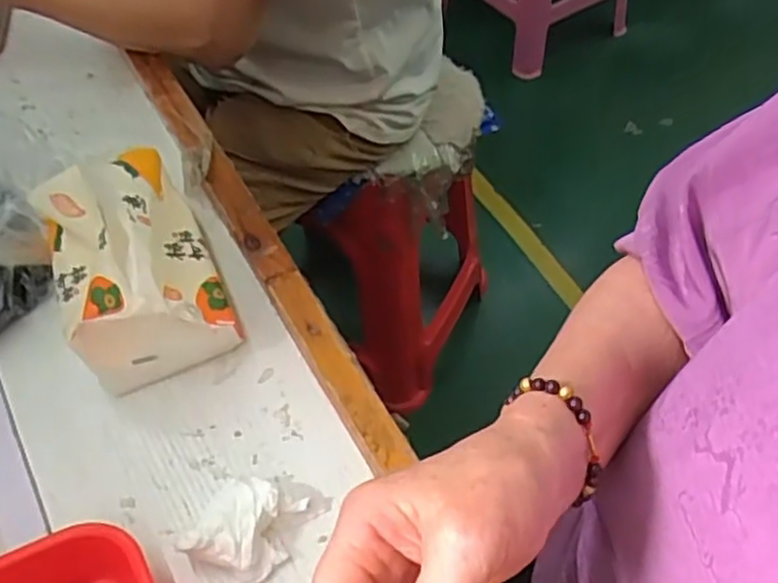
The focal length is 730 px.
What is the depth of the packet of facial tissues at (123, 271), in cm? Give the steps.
Edges: (79, 165), (171, 377)
Real span ~ 15.1 cm
Span in the image = sqrt((171 - 79)**2 + (377 - 165)**2) = 231 px
Depth = focal length * real span / span in the image = 730 * 15.1 / 231 = 47.7 cm
